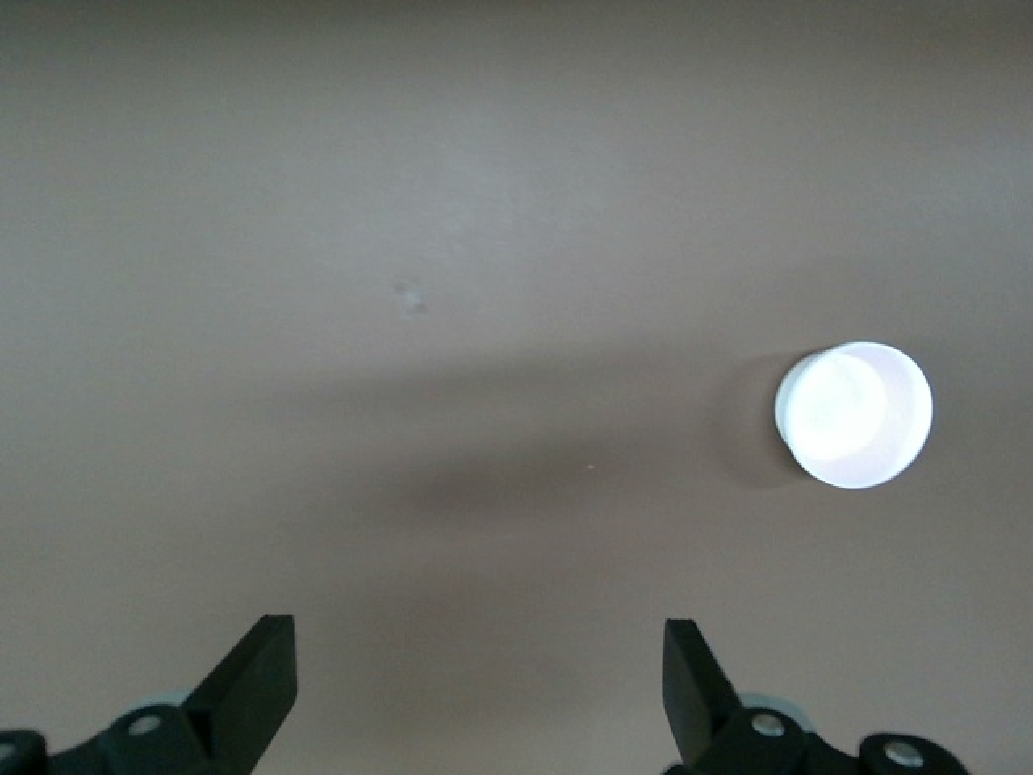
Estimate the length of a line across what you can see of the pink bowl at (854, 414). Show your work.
Physical size ≈ 12.3 cm
Edge pixels: (783, 440), (930, 391)
Size in the image = √((930 - 783)² + (440 - 391)²) = 155 px
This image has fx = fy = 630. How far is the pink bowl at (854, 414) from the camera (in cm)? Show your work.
Distance = focal length × physical size / size in the image = 630 × 12.3 / 155 = 50.0 cm
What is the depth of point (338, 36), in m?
0.47
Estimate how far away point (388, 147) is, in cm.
48.4
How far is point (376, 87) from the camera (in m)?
0.48
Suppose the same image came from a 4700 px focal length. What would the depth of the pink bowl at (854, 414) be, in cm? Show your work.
Distance = focal length × physical size / size in the image = 4700 × 12.3 / 155 = 373.0 cm
